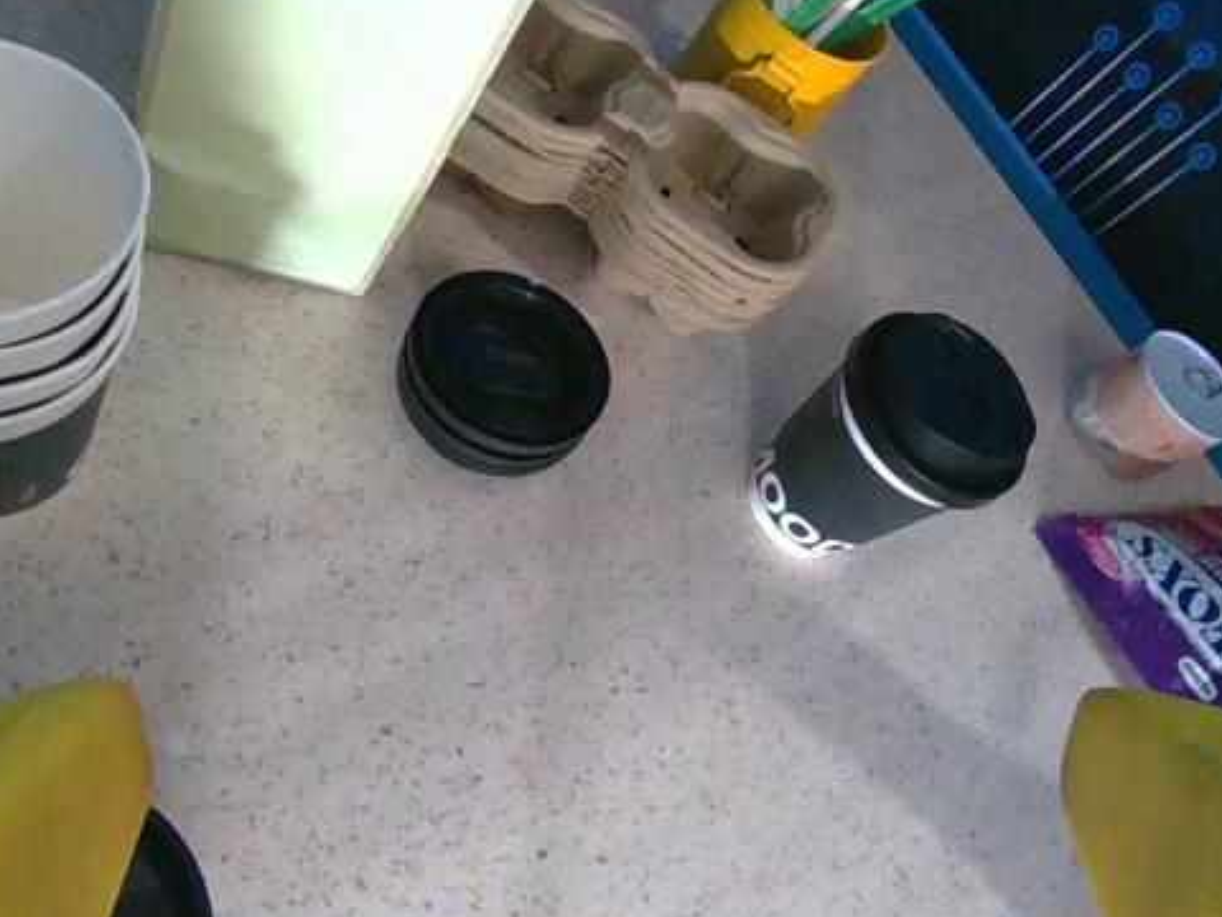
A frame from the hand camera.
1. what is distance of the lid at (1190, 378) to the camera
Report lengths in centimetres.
The camera is separated from the lid at (1190, 378) by 59.5 centimetres.
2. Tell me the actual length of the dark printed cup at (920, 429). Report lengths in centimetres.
A ruler laid along the dark printed cup at (920, 429) would read about 12.4 centimetres.
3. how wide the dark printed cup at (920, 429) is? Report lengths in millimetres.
The breadth of the dark printed cup at (920, 429) is about 79 millimetres.
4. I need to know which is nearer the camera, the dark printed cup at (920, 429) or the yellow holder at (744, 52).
Of the yellow holder at (744, 52) and the dark printed cup at (920, 429), the one nearer the lens is the dark printed cup.
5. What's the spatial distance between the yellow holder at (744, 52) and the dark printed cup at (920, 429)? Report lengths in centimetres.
The straight-line distance between the yellow holder at (744, 52) and the dark printed cup at (920, 429) is 23.9 centimetres.
